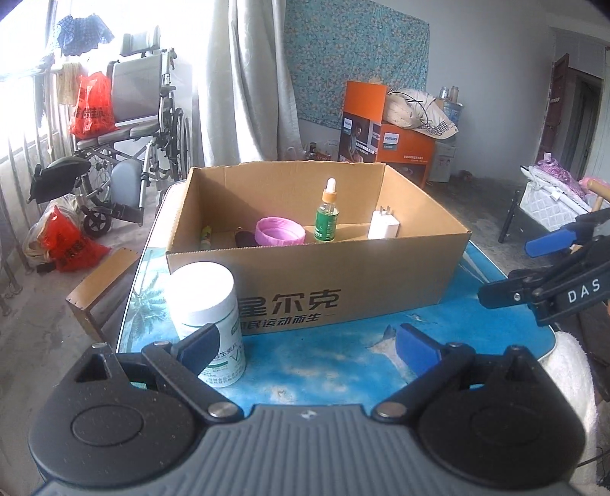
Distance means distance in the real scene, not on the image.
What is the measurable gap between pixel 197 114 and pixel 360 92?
3.097ft

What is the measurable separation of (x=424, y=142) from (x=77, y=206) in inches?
76.91

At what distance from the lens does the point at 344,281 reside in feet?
0.90

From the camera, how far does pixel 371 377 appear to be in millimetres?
263

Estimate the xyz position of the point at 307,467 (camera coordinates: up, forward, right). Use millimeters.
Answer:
(-39, 43, 0)

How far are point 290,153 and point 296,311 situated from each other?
1.46 metres

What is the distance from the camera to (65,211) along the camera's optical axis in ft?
3.29

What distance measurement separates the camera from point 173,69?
1.39 meters

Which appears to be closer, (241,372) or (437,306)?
(241,372)

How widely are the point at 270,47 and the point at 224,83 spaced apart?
27.8cm

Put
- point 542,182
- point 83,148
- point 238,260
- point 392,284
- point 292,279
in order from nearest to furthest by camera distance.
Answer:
point 238,260 → point 292,279 → point 392,284 → point 83,148 → point 542,182

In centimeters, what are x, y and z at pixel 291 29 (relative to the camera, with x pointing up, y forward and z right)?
(160.2, 150.8, -11.5)

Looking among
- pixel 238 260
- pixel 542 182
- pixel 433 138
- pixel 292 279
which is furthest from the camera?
pixel 433 138

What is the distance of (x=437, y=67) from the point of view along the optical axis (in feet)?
6.21

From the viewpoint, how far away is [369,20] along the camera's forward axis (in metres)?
1.57

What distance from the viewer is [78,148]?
0.96 meters

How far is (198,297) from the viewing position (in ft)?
0.61

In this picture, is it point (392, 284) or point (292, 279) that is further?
point (392, 284)

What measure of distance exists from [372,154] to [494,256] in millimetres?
930

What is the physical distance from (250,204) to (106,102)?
1.22m

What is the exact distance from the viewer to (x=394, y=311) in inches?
13.10

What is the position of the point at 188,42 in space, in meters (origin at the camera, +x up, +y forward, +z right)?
(1.413, 1.335, -0.773)
